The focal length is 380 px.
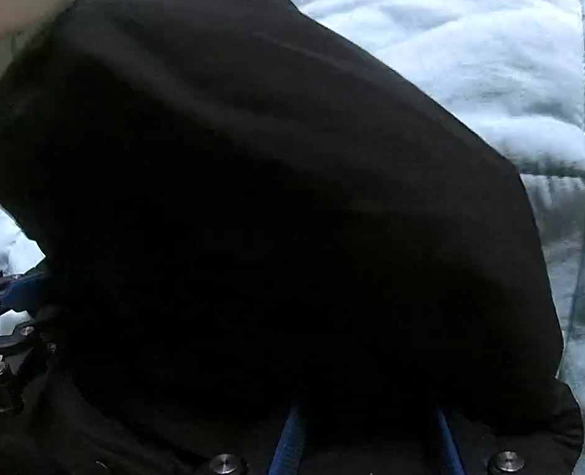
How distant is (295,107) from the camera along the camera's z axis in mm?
75

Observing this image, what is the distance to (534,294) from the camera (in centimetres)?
7.4

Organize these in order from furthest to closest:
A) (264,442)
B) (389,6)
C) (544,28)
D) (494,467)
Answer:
(389,6)
(544,28)
(264,442)
(494,467)

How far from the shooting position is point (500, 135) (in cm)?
11.8

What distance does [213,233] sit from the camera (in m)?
0.086

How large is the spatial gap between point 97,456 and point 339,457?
0.098m

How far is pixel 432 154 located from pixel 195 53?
56 mm

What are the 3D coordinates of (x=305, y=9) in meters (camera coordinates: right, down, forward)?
(0.000, -0.138, 0.203)

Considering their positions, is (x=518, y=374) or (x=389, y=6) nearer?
(x=518, y=374)

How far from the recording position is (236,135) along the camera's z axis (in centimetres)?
7.4

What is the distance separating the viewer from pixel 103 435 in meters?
0.124

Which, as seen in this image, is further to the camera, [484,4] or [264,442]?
[484,4]

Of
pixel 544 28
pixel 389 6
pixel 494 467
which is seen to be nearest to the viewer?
pixel 494 467

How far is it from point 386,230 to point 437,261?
0.49 inches

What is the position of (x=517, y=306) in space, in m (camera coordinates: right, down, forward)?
(0.049, 0.014, 0.073)

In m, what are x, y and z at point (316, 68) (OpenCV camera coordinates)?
(0.004, -0.036, 0.077)

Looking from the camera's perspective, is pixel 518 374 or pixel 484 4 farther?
pixel 484 4

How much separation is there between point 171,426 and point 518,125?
164 mm

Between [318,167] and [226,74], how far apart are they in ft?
0.094

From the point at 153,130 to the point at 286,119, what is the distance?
0.029 metres

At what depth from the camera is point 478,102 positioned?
127 millimetres

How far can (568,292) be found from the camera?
88mm

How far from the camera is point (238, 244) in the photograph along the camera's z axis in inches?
3.33
